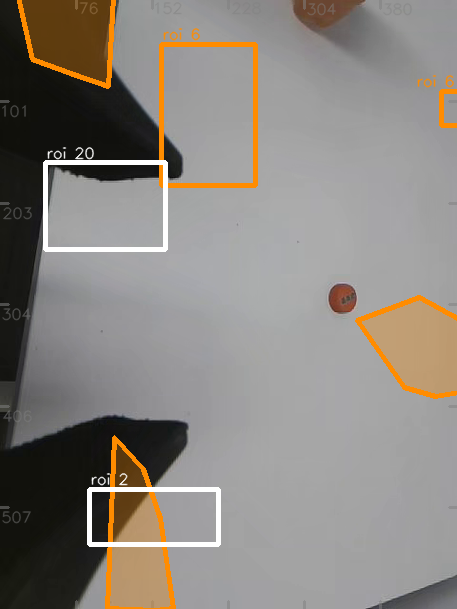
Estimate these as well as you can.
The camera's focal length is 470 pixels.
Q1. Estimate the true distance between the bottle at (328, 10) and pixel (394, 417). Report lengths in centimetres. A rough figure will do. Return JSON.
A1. {"result_cm": 42}

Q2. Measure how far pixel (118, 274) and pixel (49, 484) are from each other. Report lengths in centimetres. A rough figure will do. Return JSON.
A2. {"result_cm": 27}

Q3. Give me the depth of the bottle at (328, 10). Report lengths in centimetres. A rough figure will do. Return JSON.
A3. {"result_cm": 43}

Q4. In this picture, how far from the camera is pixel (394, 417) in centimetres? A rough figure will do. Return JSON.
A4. {"result_cm": 53}

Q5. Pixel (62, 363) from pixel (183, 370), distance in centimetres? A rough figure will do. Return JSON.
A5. {"result_cm": 9}

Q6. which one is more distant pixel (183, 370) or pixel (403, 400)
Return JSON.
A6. {"result": "pixel (403, 400)"}

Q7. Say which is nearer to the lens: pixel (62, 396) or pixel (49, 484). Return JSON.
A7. {"result": "pixel (49, 484)"}

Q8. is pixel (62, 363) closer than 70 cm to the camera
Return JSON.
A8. {"result": true}

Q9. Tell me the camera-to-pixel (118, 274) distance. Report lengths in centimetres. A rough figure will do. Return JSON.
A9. {"result_cm": 34}

